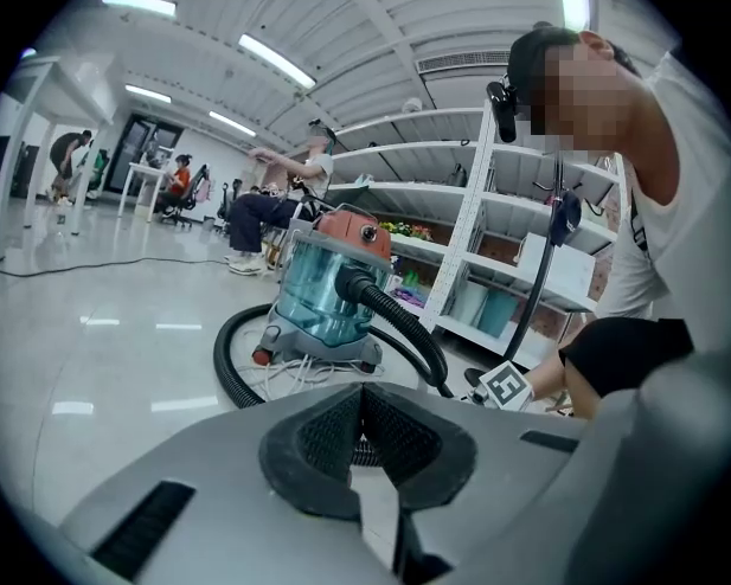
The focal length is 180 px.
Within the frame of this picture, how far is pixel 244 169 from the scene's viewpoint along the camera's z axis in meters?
4.48

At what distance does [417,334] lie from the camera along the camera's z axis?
0.31m

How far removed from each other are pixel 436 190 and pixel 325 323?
122.5cm

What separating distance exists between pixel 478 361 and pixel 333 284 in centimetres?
114.1

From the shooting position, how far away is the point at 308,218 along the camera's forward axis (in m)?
1.24

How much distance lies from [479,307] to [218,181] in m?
6.93

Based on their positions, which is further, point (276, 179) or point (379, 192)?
point (276, 179)

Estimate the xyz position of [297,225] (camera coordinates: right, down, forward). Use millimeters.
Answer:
(-267, -267, 659)

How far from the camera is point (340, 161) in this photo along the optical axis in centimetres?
189.8

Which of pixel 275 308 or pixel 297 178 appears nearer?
pixel 275 308

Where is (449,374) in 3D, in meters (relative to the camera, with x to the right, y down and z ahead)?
(0.391, 0.382, 0.743)

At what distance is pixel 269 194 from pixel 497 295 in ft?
5.45

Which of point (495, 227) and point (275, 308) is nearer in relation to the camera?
point (275, 308)

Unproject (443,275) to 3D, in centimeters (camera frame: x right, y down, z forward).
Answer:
(48.9, -10.8, 106.6)

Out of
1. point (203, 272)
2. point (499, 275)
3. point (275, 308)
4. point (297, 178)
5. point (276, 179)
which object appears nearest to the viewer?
point (275, 308)

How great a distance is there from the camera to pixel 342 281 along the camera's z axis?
0.39 m

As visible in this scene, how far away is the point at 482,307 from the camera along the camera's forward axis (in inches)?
45.98

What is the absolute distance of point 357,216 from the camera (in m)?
0.43

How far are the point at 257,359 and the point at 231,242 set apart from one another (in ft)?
3.32

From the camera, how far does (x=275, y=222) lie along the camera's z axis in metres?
1.09

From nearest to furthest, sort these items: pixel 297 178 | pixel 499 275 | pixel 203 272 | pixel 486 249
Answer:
pixel 203 272 < pixel 499 275 < pixel 297 178 < pixel 486 249

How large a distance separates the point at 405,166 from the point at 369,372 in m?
1.97

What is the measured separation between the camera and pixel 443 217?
5.163 feet
